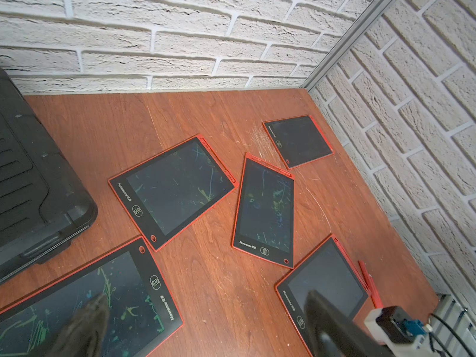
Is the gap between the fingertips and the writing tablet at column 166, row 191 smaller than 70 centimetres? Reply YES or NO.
YES
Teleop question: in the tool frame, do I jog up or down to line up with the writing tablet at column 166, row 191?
down
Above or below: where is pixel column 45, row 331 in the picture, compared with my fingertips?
below
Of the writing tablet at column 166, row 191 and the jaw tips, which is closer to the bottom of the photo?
the jaw tips
